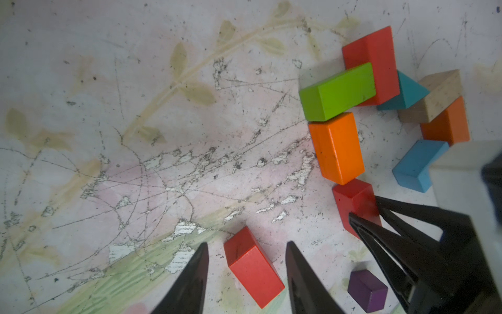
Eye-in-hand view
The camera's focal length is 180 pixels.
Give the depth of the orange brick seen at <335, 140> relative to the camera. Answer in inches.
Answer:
Close to 6.3 inches.
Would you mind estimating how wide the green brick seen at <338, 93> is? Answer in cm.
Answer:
Looks like 3.1 centimetres.
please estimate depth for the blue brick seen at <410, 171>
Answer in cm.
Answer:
Its depth is about 21.4 centimetres.
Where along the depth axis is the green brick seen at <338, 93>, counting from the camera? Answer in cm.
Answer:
Somewhere near 15.4 centimetres.
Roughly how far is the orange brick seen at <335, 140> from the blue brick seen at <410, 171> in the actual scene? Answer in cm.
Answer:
The distance is about 13.4 centimetres.
